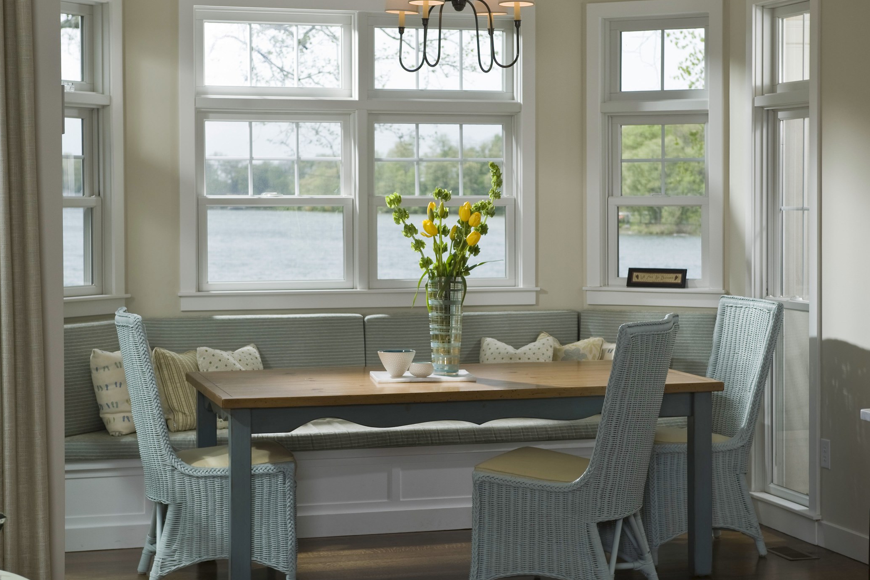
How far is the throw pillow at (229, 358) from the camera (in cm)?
473.4
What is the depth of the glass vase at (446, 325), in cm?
403.1
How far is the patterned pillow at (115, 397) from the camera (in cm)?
448.8
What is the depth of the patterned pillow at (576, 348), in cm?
508.2
